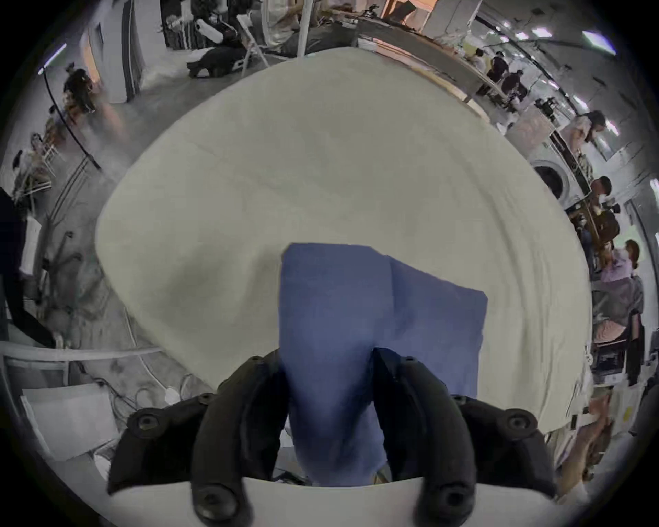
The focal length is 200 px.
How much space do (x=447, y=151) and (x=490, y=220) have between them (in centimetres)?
16.1

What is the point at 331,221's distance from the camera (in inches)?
8.61

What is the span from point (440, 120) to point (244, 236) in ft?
1.681

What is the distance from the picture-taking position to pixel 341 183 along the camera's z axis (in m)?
0.230

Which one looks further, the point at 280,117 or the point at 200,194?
the point at 280,117

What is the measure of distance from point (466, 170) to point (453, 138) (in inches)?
4.21

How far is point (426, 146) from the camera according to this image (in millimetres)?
288

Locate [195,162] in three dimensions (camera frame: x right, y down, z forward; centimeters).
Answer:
(-19.5, -14.8, 21.5)

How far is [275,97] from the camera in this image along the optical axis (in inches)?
10.36

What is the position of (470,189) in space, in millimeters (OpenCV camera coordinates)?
(258, -137, 282)

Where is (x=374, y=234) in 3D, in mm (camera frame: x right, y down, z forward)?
(52, -34, 220)

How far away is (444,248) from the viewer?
233mm

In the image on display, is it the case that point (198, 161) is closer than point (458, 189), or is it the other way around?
point (198, 161)

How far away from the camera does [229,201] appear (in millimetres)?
215

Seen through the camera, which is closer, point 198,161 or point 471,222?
point 198,161

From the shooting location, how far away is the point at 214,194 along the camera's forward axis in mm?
212

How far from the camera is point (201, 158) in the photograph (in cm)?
21.7

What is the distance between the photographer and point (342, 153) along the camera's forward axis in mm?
244

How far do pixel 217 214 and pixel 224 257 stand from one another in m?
0.056

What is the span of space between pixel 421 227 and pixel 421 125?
0.266 m

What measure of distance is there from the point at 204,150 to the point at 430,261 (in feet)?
1.157
